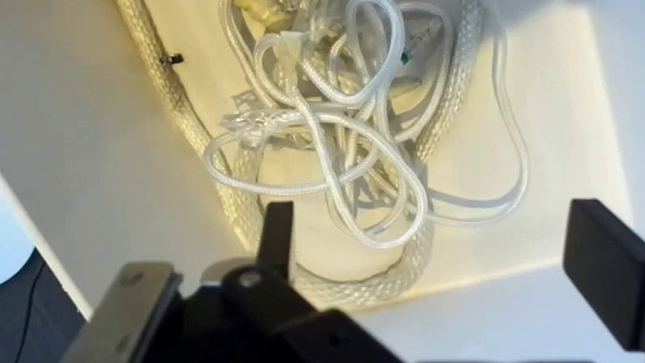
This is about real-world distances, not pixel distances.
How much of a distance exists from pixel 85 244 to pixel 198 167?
0.419 feet

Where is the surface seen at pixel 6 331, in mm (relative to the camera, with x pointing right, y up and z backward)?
(-778, -370, -1506)

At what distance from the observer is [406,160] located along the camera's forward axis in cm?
39.3

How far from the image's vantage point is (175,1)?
1.255ft

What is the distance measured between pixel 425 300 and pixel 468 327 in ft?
0.141

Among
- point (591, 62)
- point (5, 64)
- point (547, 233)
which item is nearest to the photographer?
point (5, 64)

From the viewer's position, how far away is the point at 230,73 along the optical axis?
0.398 m

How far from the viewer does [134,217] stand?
354mm

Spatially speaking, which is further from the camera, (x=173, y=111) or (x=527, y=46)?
(x=173, y=111)

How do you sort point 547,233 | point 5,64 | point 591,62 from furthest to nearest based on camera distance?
point 547,233 > point 591,62 > point 5,64

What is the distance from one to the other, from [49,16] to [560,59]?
0.290 metres

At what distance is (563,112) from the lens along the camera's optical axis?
36.9 centimetres

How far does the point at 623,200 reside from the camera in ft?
1.263

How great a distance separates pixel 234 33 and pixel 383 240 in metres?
0.175

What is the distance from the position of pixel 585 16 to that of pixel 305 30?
163 mm

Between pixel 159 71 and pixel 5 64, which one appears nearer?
pixel 5 64

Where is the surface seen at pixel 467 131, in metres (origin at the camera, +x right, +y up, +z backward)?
(0.093, 0.032, -0.386)

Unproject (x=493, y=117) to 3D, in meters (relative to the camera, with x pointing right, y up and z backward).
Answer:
(0.107, 0.040, -0.379)

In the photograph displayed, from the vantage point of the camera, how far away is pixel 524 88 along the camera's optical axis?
0.367 metres

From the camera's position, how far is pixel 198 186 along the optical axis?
424mm

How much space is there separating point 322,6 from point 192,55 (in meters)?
0.094

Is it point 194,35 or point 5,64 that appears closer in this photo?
point 5,64

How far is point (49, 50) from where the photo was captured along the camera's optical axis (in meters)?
0.322
